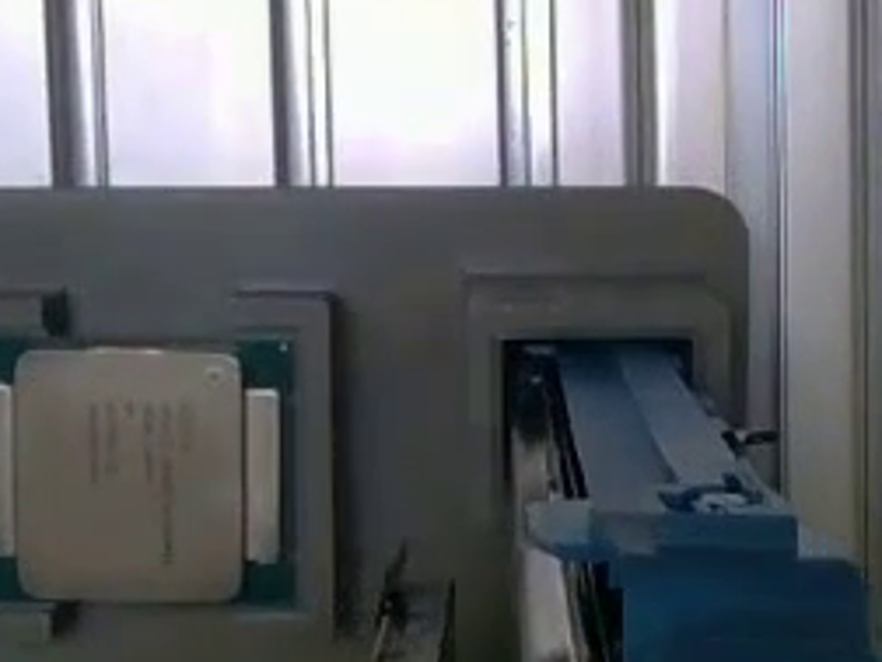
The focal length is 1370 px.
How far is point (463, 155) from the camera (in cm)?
24.1
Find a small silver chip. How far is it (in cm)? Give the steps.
Position in the image: (127, 429)
Endpoints: (131, 348), (131, 600)
Size in pixels = 600 - 348 = 252 px
Actual size ≈ 4.2 cm
Depth = focal length * actual size / size in pixels = 1370 * 4.2 / 252 = 22.8 cm
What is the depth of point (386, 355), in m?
0.234
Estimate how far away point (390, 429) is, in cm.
23.5
